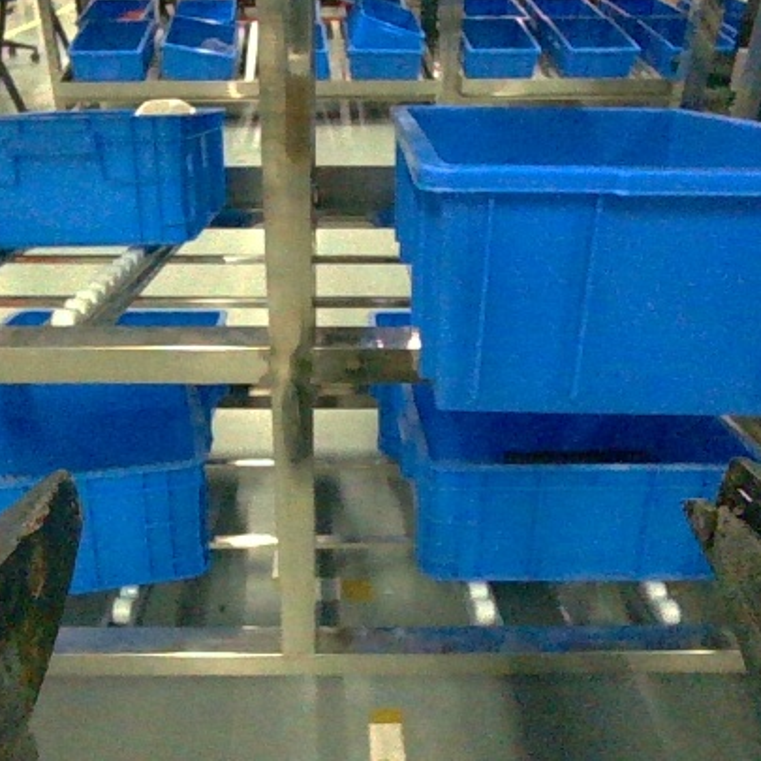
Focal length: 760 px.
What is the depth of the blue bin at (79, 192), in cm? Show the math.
Real size ≈ 16.4 cm
Edge pixels: (78, 111), (80, 245)
Apparent size = √((80 − 78)² + (245 − 111)²) = 134 px
Depth = focal length × real size / apparent size = 760 × 16.4 / 134 = 93.0 cm
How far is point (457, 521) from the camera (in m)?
0.934
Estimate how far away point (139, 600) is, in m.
0.949
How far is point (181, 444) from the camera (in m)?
1.213
